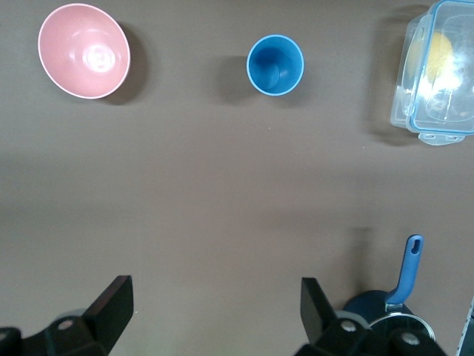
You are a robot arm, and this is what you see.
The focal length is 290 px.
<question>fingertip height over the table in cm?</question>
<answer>The drop is 39.3 cm.</answer>
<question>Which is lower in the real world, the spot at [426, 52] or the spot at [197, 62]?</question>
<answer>The spot at [197, 62] is lower.</answer>
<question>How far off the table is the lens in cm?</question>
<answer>It's 53.9 cm up.</answer>
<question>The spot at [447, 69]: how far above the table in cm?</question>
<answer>It's 4.0 cm up.</answer>
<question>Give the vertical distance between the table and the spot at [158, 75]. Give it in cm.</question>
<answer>It's 0.0 cm up.</answer>
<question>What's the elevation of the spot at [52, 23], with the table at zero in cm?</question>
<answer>Its height is 5.3 cm.</answer>
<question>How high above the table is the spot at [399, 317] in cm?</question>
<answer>Its height is 8.9 cm.</answer>
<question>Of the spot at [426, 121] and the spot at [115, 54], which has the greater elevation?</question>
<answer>It's the spot at [426, 121].</answer>
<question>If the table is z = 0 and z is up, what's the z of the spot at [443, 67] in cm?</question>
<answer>Its height is 4.0 cm.</answer>
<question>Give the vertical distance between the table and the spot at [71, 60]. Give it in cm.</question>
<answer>It's 1.9 cm up.</answer>
